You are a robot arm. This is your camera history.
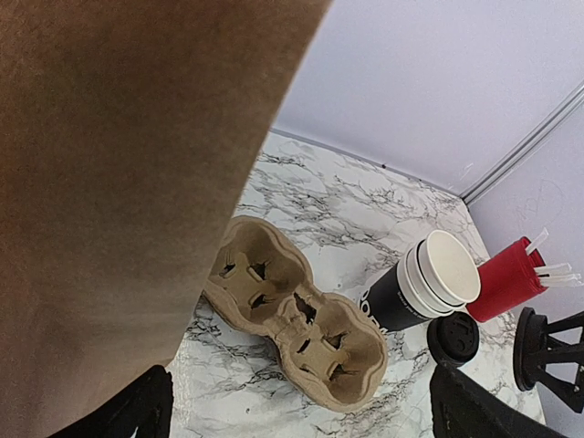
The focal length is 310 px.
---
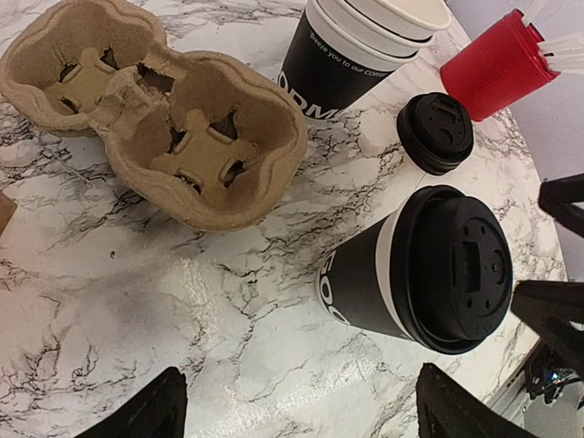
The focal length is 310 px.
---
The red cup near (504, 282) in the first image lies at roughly 448 mm from the camera.
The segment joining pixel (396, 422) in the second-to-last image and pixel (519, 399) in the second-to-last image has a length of 363 mm.
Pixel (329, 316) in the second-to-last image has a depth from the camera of 307 mm.
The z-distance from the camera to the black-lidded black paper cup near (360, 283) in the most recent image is 155 mm.
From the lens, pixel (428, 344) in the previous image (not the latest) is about 407 mm away.
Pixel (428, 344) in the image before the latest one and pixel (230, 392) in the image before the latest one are 299 mm apart.
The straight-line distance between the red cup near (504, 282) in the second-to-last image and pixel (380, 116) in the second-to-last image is 390 mm.
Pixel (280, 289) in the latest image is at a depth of 219 mm.
